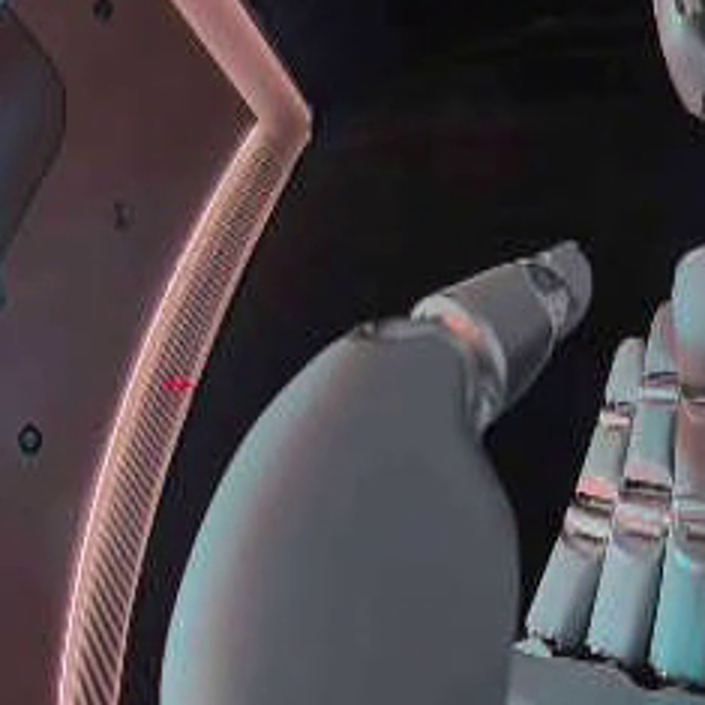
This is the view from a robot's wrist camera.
depth of point <391, 160>
[cm] Number only.
123

What's the camera's distance to point <550, 52> in cm? Number only.
103

From where the camera stands, is point <403, 13> or point <286, 58> closer?
point <403, 13>

At what distance from the camera does point <304, 283> appear in cm? Number only.
120

What's the spatial distance between point <187, 61> and point <550, 52> in cm? Number only.
138

Point <523, 55> closer than 50 centimeters to the lens? True or false?
false

the depth at point <187, 61> in cm? Number only.
156

